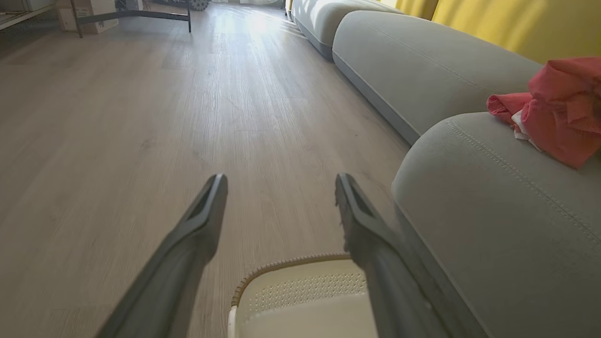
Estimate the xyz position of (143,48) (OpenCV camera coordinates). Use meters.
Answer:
(-0.990, -0.758, 1.610)

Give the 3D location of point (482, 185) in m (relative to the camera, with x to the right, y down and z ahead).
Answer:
(0.307, 0.027, 0.470)

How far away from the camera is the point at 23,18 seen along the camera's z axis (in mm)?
1283

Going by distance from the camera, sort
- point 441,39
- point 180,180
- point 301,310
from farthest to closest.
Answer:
1. point 441,39
2. point 180,180
3. point 301,310

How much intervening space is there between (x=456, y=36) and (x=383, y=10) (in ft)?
2.271

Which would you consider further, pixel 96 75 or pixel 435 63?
pixel 96 75

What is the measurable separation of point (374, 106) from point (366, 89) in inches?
4.44

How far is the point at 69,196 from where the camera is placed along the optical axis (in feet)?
2.248

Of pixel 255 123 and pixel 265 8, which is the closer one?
pixel 255 123

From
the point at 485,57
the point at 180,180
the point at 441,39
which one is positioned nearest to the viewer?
the point at 180,180

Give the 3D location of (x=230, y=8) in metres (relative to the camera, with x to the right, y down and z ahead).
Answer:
(-0.826, -1.901, 3.035)

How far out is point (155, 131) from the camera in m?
0.955

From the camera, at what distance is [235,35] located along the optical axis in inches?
83.03

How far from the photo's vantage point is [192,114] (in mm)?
1080

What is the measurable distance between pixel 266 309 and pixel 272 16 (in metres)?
3.096

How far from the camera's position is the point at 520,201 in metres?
0.421

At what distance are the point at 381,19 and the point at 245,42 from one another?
42.68 inches

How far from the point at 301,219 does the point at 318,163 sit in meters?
0.258

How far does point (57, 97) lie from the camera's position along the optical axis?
1045 millimetres

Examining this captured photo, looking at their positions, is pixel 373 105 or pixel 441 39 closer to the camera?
pixel 441 39

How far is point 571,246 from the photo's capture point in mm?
363

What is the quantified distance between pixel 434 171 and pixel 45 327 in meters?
0.780

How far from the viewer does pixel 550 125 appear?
433mm
